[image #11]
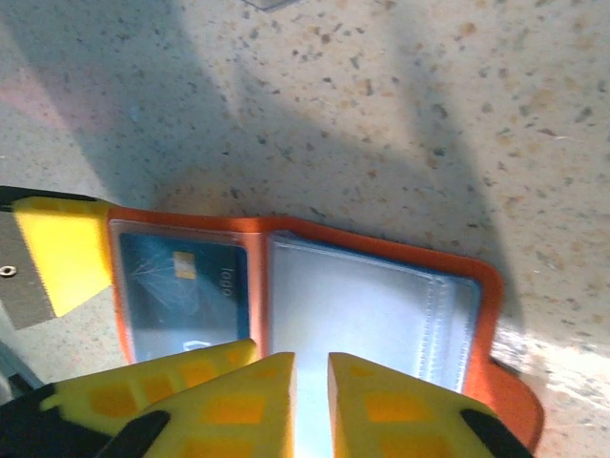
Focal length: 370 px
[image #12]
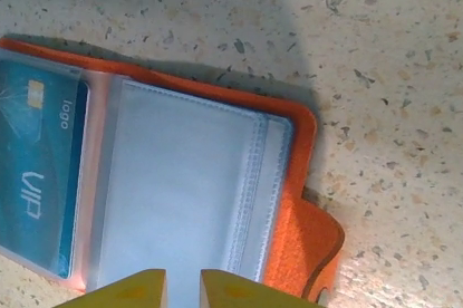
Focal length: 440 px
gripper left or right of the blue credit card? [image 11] Right.
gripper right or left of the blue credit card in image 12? Right.
